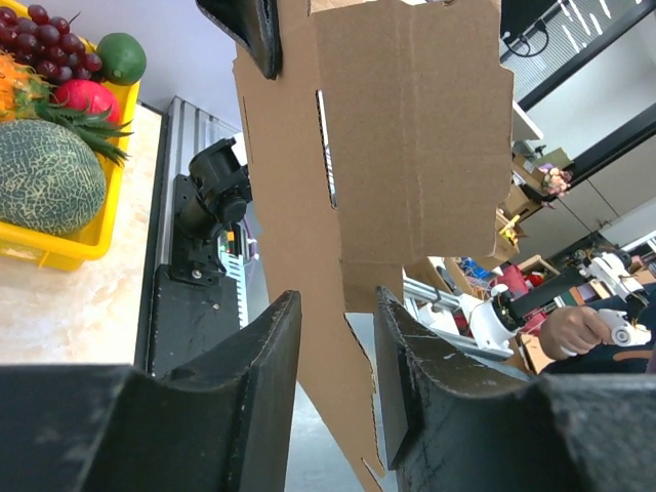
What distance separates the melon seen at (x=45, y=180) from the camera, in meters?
Its depth is about 0.361 meters.
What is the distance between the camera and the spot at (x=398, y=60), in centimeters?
11.6 centimeters.
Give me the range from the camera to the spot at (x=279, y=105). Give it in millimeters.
169 millimeters, roughly.
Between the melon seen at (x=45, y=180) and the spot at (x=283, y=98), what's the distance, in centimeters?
Looks like 31.3 centimeters.
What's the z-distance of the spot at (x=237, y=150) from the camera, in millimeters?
Depth: 507 millimeters.
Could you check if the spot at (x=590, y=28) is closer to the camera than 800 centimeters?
Yes
